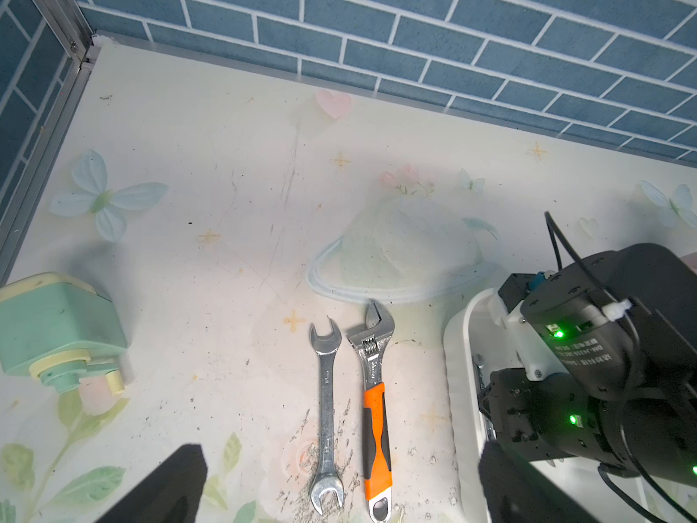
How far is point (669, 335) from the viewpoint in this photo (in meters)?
0.139

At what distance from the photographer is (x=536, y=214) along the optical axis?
44.7cm

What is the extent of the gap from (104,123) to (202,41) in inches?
7.35

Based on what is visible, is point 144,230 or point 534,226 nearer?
point 144,230

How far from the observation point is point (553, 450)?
200 mm

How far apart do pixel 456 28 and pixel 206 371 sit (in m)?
0.503

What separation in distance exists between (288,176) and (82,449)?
1.109 feet

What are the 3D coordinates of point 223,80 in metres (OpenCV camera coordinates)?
(-0.177, -0.238, 0.424)

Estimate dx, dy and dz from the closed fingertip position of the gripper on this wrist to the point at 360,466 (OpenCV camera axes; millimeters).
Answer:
(14, 142, 198)

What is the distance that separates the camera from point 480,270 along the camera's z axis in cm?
39.4

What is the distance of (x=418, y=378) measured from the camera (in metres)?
0.331

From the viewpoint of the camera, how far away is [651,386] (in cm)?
14.4

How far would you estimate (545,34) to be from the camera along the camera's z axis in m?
0.410

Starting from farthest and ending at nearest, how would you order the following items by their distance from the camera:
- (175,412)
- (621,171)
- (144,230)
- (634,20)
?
(621,171), (634,20), (144,230), (175,412)

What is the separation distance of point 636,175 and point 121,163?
2.552ft

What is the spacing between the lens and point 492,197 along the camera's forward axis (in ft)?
1.448

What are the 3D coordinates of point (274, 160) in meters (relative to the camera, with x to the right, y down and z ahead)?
(-0.099, -0.123, 0.394)

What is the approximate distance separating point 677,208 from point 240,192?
2.297ft

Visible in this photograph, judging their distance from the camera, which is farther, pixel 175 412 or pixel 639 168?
pixel 639 168

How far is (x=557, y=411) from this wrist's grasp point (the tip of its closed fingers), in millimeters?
180

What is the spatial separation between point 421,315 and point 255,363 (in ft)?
0.651

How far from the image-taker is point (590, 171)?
49.9 centimetres

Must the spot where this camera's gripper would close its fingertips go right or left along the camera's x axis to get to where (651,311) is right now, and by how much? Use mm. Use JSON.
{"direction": "right", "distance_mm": 147}

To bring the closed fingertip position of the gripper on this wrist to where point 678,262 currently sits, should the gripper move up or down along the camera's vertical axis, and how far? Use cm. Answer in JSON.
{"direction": "up", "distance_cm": 5.5}

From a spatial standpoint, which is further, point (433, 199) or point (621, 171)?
point (621, 171)

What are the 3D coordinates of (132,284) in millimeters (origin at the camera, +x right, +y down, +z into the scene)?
(-231, 24, 307)

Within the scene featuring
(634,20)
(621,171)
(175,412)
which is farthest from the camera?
(621,171)
